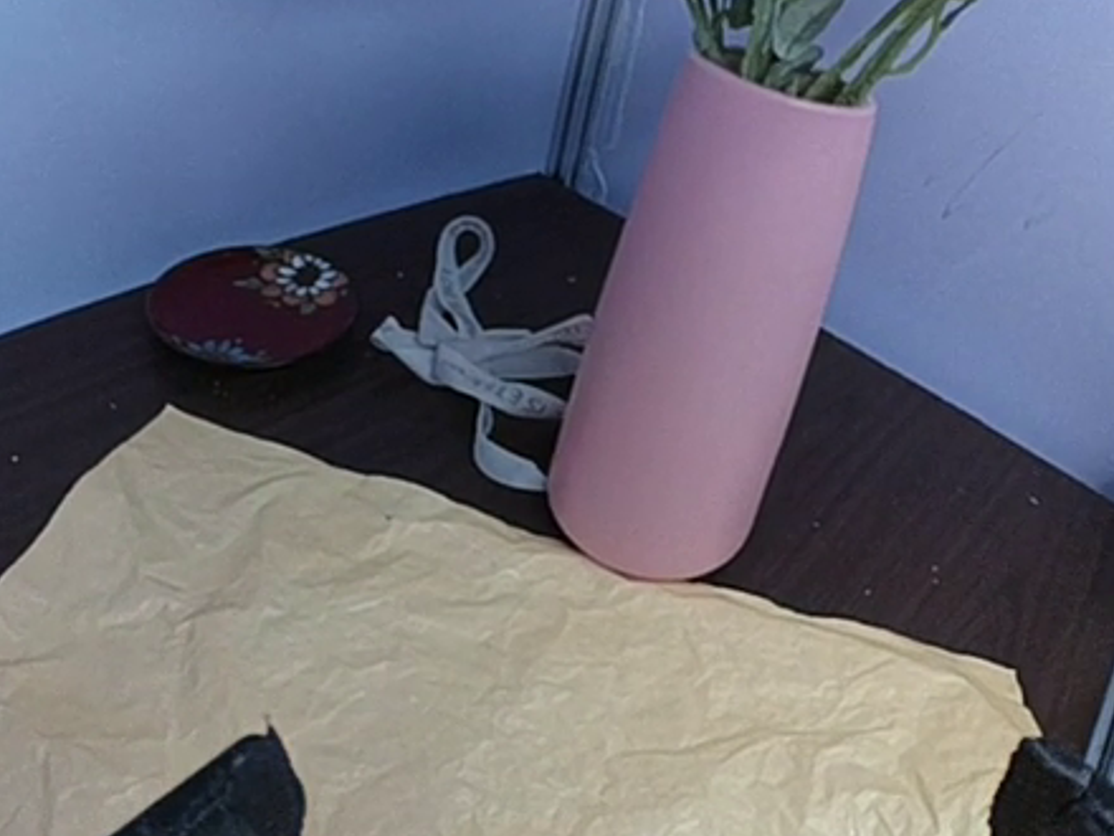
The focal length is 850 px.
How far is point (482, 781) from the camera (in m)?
0.338
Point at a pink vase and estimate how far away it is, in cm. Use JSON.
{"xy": [727, 257], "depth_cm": 36.0}
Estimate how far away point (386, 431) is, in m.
0.515
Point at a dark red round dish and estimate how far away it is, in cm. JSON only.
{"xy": [254, 307], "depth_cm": 57.9}
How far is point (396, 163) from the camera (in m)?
0.751
